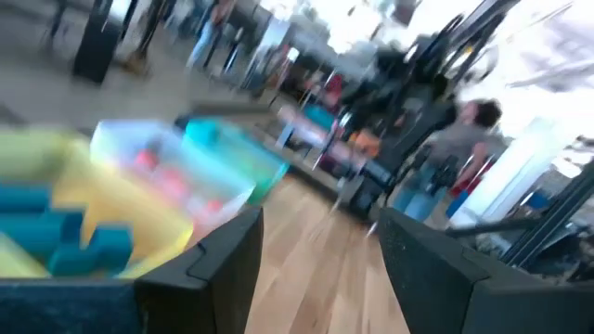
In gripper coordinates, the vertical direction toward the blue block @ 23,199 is down.
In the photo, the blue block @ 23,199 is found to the left of the gripper.
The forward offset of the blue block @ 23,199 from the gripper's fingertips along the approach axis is 130 millimeters.
